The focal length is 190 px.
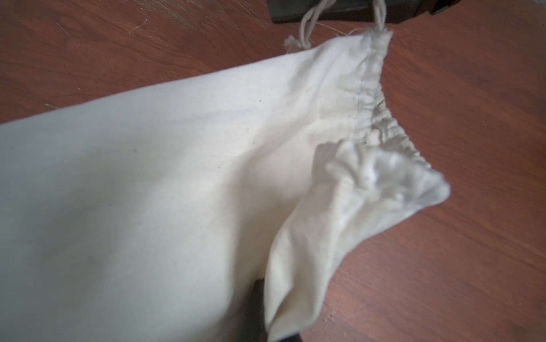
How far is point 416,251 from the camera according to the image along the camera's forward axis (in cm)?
18.4

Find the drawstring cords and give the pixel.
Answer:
(307, 22)

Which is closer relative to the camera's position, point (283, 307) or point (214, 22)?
point (283, 307)

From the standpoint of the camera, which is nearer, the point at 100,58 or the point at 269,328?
the point at 269,328

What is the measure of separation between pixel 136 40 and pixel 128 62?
2.9 cm

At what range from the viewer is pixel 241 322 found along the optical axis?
0.127 m

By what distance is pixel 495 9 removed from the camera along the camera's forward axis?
0.951ft

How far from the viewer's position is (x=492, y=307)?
176 mm

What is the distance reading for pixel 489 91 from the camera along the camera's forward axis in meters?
0.246

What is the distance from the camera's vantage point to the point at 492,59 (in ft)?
0.859

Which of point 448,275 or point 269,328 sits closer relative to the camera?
point 269,328

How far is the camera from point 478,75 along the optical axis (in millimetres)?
252

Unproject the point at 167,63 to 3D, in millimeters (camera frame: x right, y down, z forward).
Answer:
(-114, -118, 215)

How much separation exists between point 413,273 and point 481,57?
0.295 metres

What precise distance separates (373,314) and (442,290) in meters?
0.071

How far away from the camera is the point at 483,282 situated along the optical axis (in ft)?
0.596

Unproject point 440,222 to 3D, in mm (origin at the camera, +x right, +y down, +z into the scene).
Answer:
(174, 44, 193)

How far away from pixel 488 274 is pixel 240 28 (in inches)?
14.27
